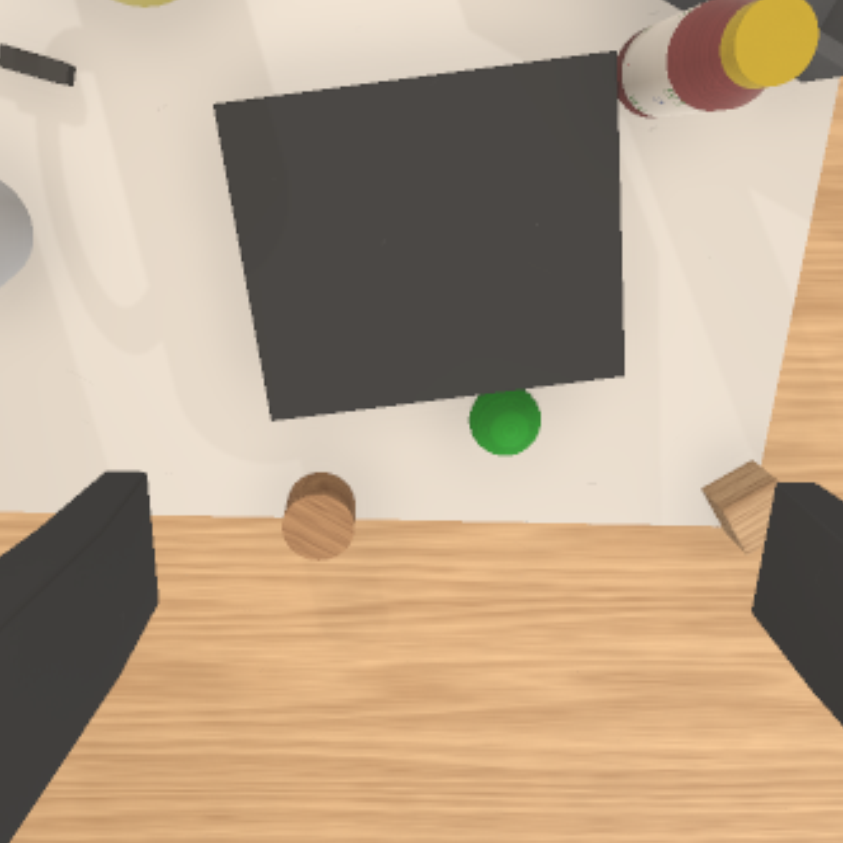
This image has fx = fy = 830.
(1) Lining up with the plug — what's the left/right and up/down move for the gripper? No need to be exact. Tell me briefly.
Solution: Move 187 mm to the left and 94 mm up.
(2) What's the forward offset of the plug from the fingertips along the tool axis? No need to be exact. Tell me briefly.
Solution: 327 mm ahead.
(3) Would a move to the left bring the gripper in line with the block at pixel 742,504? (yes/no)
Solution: No
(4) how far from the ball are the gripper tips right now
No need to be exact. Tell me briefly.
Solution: Around 323 mm, I'd say.
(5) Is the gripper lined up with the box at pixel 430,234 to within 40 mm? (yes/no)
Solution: Yes
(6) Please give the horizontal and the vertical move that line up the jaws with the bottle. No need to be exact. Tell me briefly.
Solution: Adjust 111 mm to the right and 88 mm up.
